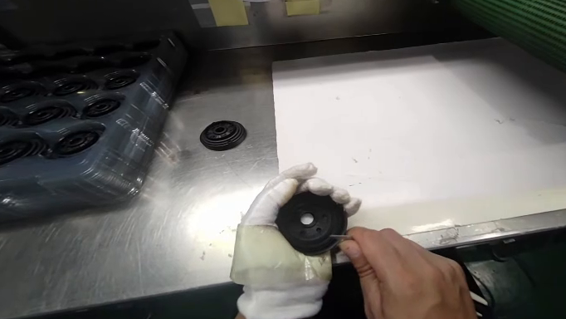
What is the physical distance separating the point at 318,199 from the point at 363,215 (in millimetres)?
71

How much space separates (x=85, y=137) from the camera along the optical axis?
0.36 m

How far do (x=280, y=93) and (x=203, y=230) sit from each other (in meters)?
0.29

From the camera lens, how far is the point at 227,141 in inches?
15.15

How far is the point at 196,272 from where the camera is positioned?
305 millimetres

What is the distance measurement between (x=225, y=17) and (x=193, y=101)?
0.827ft

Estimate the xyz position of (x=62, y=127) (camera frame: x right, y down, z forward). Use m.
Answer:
(-0.279, -0.059, 0.375)

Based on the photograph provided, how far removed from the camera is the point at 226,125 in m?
0.39

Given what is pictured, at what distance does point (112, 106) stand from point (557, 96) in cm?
68.7

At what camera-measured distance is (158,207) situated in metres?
0.35

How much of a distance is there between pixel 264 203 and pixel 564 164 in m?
0.36

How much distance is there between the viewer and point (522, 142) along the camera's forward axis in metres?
0.31

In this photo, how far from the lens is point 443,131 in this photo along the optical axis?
0.34 metres

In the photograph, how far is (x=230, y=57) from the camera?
732 mm

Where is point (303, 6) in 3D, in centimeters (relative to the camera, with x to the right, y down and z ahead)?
(3.6, -42.0, 46.4)

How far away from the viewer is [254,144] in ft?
1.28

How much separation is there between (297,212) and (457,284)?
13.8 cm

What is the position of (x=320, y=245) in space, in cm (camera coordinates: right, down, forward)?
(3.4, 9.4, 25.4)
